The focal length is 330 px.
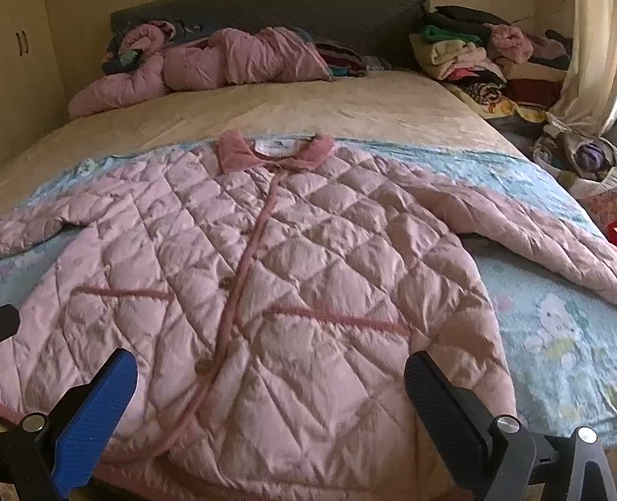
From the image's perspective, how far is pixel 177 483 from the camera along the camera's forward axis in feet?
0.613

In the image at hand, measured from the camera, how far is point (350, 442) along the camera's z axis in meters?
0.200

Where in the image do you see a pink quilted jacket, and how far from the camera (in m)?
[274, 286], 0.325 m

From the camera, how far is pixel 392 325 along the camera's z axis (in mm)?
286

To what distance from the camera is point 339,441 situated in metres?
0.200

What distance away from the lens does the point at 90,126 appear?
113.7 centimetres

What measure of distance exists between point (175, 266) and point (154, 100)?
137.4 centimetres

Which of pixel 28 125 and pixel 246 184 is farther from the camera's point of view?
pixel 28 125

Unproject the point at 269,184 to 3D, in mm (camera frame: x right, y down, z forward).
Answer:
(-60, -105, 514)

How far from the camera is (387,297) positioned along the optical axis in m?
0.312

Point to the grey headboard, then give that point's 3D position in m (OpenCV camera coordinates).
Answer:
(274, 11), at (-0.167, -1.504, 1.676)

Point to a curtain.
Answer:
[602, 16]

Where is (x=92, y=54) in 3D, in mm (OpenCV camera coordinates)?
(-1647, -1598, 1867)

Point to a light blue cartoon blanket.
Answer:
[570, 339]

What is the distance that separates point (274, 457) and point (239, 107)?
108.3 centimetres

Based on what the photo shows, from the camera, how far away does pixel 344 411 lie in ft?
0.717

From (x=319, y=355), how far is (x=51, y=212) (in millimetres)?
507

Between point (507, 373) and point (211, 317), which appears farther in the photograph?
point (211, 317)

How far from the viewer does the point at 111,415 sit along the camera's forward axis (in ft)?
0.265

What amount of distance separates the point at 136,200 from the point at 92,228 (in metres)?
0.092
